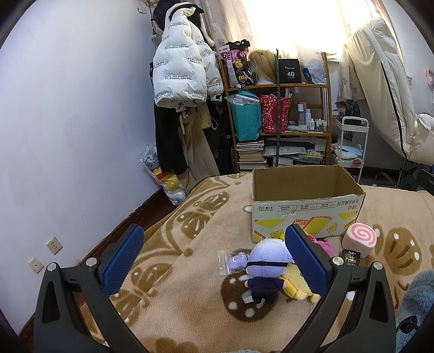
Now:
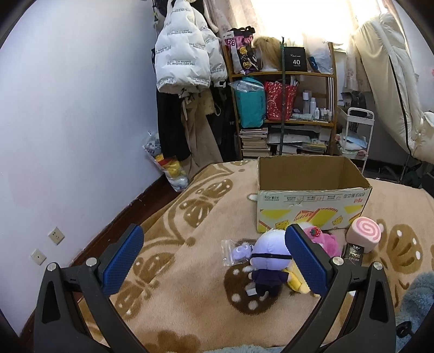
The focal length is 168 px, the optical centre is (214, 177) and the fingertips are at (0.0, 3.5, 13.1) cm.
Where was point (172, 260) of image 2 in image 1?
[170, 270]
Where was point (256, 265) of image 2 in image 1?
[251, 273]
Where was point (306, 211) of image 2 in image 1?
[300, 220]
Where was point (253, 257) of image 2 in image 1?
[249, 266]
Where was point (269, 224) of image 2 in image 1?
[263, 234]
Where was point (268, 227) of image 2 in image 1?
[263, 236]
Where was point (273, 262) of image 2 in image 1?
[268, 270]
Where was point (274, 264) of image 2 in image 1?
[269, 272]
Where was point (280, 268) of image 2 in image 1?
[275, 275]
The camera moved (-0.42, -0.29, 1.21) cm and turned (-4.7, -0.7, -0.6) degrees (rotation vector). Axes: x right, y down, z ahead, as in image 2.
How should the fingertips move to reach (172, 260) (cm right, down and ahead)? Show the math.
Match in image 1: (170, 270)
Lens distortion: too large to triangulate
Depth ≈ 31.2 cm
Right of the camera ≈ -8.8 cm
Down from the camera ≈ 17.4 cm
Offset = (right, down, depth) - fingertips = (-8.8, 17.4, 31.2) - (0.0, 3.5, 13.1) = (-8.8, 13.9, 18.1) cm
Between the fingers? no
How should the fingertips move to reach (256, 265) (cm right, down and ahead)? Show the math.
Match in image 1: (251, 273)
Lens distortion: too large to triangulate
Depth ≈ 22.9 cm
Right of the camera ≈ 6.4 cm
Down from the camera ≈ 13.6 cm
Offset = (right, down, depth) - fingertips = (6.4, 13.6, 22.9) - (0.0, 3.5, 13.1) = (6.4, 10.1, 9.8) cm
Between the fingers? no
